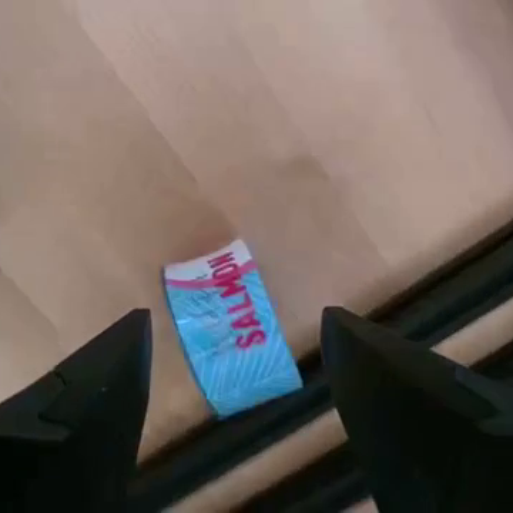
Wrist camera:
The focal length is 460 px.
- nearest fingertip candidate the frame rail located at x=452, y=291 vs the salmon can located at x=230, y=342: The salmon can.
